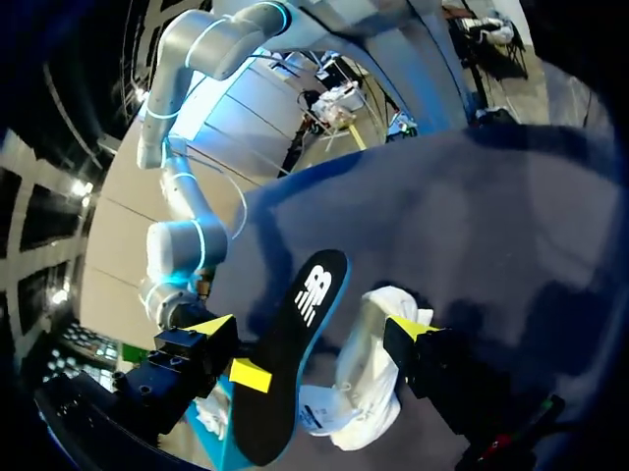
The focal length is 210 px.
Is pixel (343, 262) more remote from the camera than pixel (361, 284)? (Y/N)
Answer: N
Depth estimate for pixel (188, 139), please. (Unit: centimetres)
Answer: From the lens, pixel (188, 139) is about 147.3 centimetres away.
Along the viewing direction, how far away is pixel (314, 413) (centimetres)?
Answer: The distance from the camera to pixel (314, 413) comes out to 18.0 centimetres.
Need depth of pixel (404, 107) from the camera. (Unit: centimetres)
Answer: The range from the camera to pixel (404, 107) is 64.6 centimetres.
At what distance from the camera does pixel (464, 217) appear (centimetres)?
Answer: The picture puts pixel (464, 217) at a depth of 27.8 centimetres.
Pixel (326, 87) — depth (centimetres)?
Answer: From the viewpoint of this photo, pixel (326, 87) is 206.4 centimetres away.
